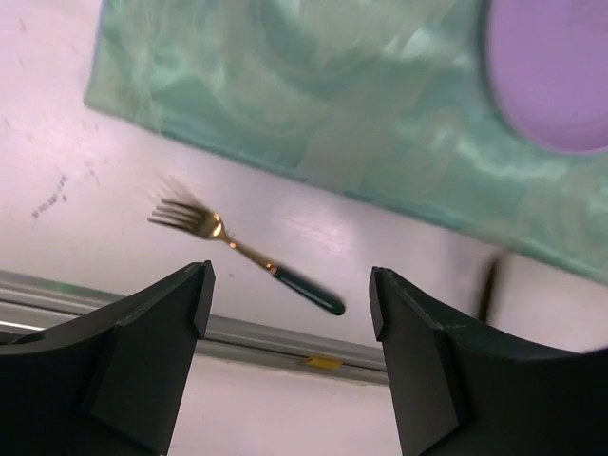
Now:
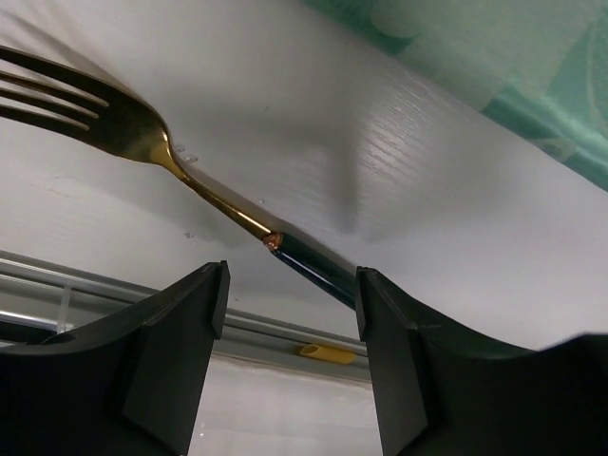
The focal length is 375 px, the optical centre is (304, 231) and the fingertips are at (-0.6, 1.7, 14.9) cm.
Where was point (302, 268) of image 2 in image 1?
[292, 286]
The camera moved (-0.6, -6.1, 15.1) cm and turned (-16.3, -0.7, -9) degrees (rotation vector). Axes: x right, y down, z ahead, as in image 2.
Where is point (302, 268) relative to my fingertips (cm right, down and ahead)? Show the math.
Match in image 1: (292, 286)
Lens distortion: small
Corrected for the turn = (292, 286) rotated by (16.3, 0.7, 9) degrees = (297, 177)
Shift in y = 177 − 268 = -91 px
Pixels from centre = 177 − 231 = -54 px
Depth = (focal length × move down − pixels from centre × move ahead) ÷ shift = (375 × (-6.1) − (-54) × 15.1) ÷ (-91) = (-2287.5 − (-815.4)) ÷ (-91) = -1472.1 ÷ (-91) = 16.2 cm
Right of the camera = (x − centre x) × depth ÷ focal length = (302 − 304) × 16.2 ÷ 375 = -0.1 cm
Down from the camera = (y − centre y) × depth ÷ focal length = (268 − 231) × 16.2 ÷ 375 = 1.6 cm
From the fingertips = (right, down, depth) − fingertips = (-0.1, 1.6, 16.2) − (-0.6, 1.7, 14.9) = (0.5, -0.1, 1.3) cm
Between the fingers? maybe
